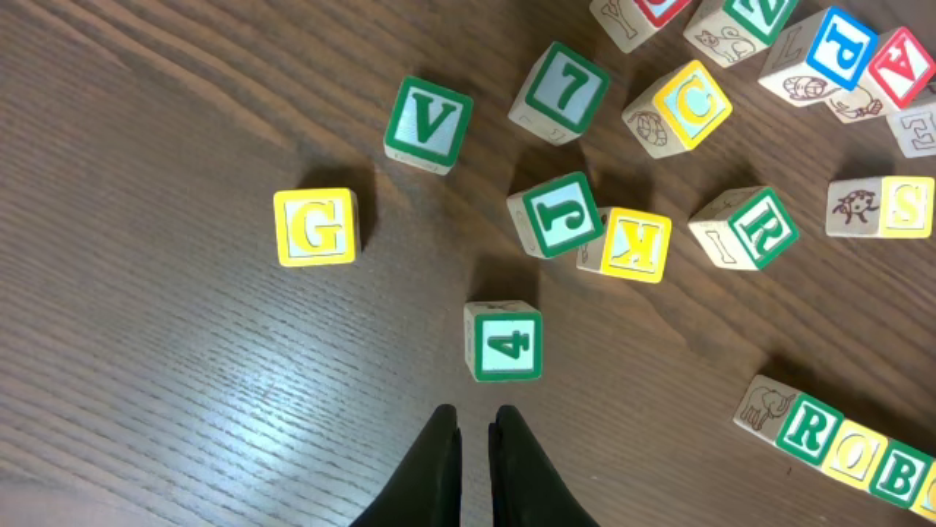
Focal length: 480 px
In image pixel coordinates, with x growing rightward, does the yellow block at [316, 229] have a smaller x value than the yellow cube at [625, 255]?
Yes
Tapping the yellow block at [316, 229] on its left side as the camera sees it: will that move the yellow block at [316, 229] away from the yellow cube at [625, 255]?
No
